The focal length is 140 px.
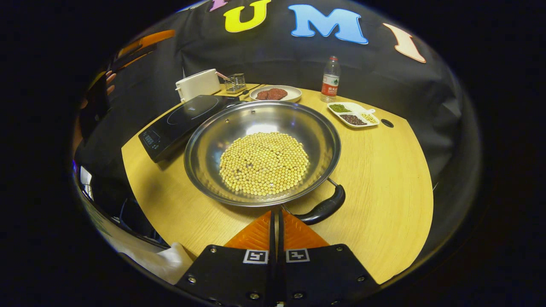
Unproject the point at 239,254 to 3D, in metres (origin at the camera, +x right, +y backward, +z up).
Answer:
(-0.022, -0.063, -0.070)

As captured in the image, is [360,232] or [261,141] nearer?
[360,232]

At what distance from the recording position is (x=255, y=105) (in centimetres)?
30.0

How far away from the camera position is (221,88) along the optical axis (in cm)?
67.6

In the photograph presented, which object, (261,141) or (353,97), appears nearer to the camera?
(261,141)

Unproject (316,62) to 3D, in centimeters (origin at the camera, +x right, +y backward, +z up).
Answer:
(19.0, -44.9, 48.0)

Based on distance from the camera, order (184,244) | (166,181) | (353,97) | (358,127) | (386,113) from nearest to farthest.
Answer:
(184,244) < (166,181) < (358,127) < (386,113) < (353,97)

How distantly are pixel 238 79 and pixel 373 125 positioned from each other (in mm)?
617

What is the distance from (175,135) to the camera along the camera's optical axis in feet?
0.91

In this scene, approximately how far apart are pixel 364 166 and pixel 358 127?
0.16 metres

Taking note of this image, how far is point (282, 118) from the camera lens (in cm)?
30.0

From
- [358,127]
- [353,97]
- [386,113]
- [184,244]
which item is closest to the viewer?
[184,244]

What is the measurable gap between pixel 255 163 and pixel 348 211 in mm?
191

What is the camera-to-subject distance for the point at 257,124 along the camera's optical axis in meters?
0.31

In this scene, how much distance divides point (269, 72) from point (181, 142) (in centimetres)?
59.0

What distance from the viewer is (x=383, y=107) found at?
427 millimetres

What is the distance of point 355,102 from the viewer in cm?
47.6

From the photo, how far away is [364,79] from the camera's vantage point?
1.294 ft

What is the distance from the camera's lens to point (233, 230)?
17.3 centimetres

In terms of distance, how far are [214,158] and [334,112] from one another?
36.6 cm

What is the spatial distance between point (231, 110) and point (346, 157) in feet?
0.93

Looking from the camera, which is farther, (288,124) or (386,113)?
(386,113)

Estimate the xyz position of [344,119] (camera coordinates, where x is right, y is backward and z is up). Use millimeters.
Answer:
(207, -349, 123)
